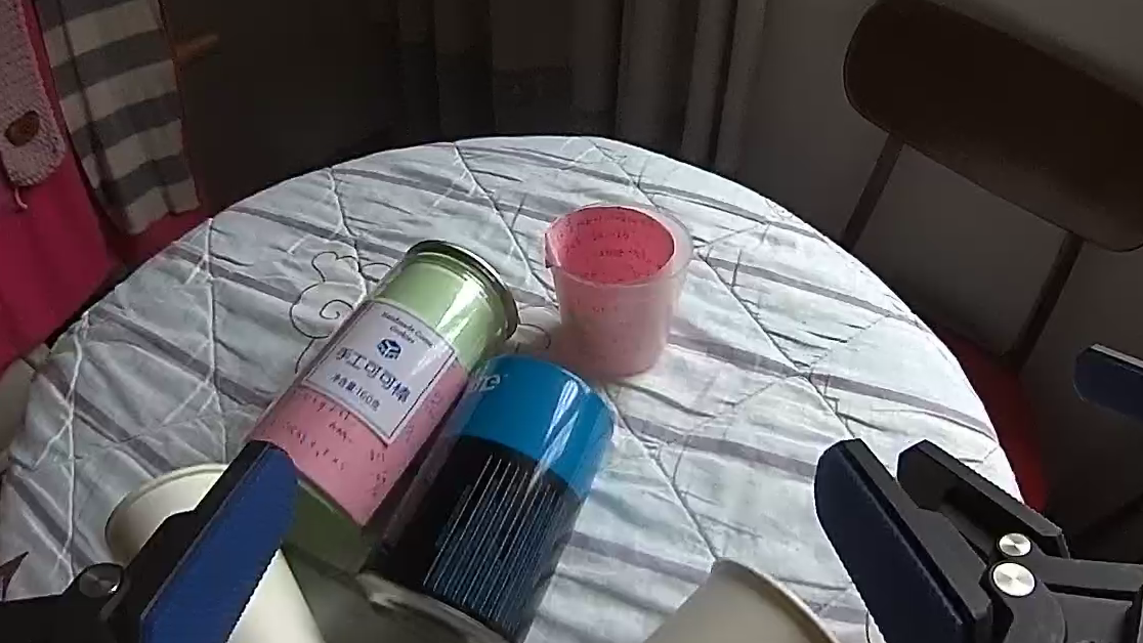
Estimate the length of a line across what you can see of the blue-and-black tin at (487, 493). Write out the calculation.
Actual size: about 6.2 cm
Edges: (424, 460), (569, 538)
Size in the image = sqrt((569 - 424)^2 + (538 - 460)^2) = 165 px
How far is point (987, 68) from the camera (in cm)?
57.3
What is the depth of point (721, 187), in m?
0.446
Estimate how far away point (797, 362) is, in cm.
32.7
